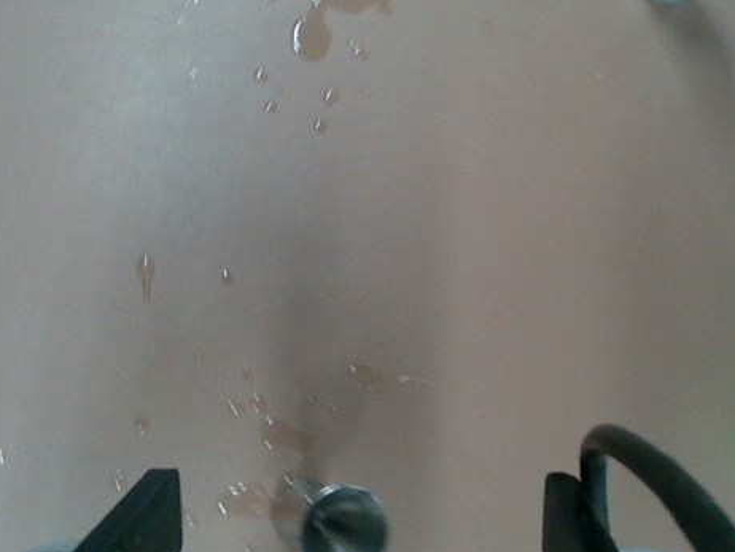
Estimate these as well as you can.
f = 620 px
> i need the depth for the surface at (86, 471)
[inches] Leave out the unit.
15.4
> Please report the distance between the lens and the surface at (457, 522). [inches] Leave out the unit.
17.9
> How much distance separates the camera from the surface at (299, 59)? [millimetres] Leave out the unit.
506
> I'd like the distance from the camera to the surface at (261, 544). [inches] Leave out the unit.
16.2
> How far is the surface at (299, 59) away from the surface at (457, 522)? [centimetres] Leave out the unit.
38.4
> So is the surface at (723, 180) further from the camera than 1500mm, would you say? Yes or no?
no
